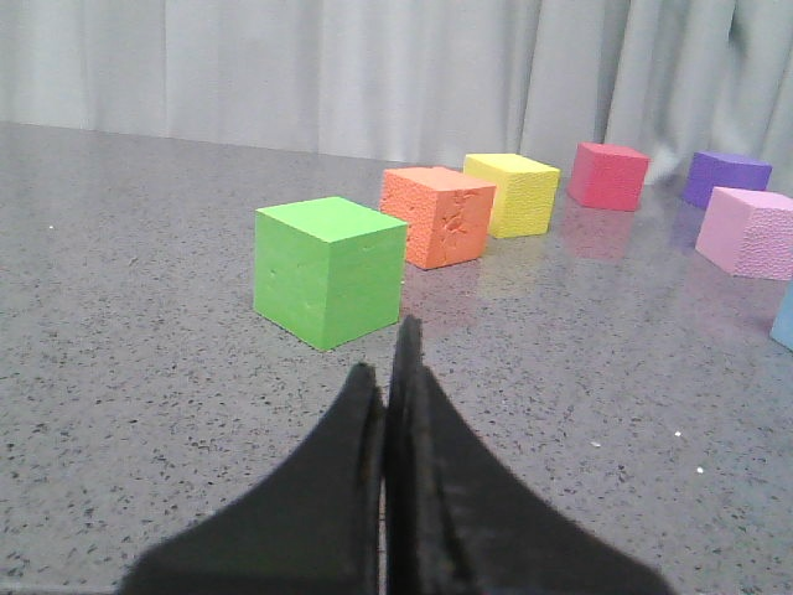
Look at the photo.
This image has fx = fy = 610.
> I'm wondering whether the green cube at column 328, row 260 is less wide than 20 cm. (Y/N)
Y
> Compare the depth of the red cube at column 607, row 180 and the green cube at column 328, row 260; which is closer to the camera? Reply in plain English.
Of the red cube at column 607, row 180 and the green cube at column 328, row 260, the shallower in depth is the green cube.
